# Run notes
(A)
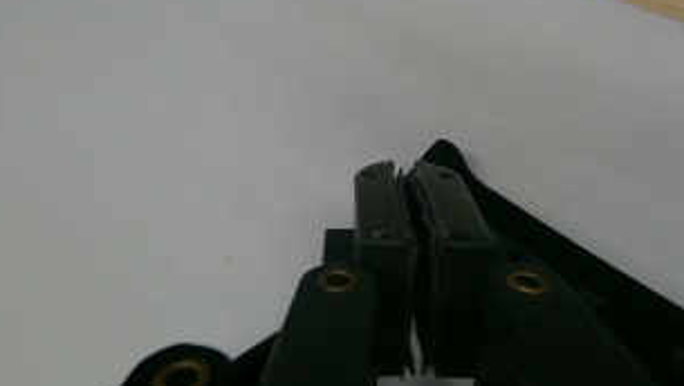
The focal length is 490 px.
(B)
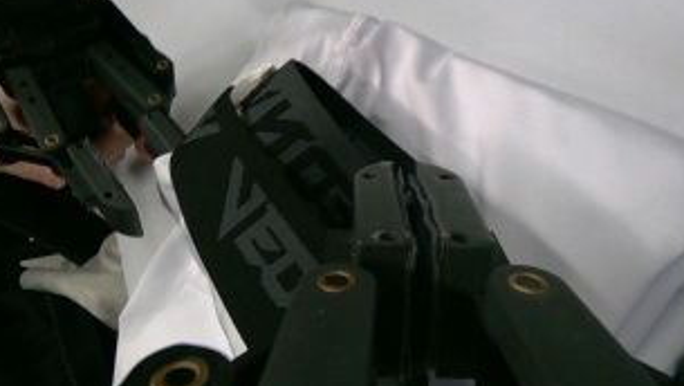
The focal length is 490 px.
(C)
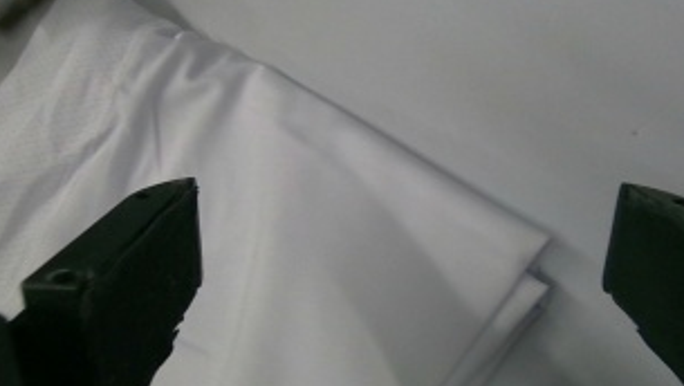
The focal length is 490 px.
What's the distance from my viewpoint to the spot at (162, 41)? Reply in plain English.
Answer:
The camera is 18.4cm from the spot at (162, 41).
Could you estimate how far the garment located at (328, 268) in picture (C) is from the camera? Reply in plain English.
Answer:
14.7cm.
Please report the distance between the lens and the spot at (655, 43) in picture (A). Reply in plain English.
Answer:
Its depth is about 13.2cm.
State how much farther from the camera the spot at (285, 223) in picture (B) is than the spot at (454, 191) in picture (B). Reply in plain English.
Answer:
The spot at (285, 223) in picture (B) is 3.2cm farther back.
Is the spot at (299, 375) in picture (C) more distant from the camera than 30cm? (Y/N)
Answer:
N
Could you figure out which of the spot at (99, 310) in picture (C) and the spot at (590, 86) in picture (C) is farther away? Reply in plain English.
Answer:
That's the spot at (590, 86) in picture (C).
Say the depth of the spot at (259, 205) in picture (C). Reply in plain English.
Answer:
It's 16.5cm away.
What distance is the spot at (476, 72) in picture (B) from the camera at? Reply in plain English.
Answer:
That's 19.5cm.
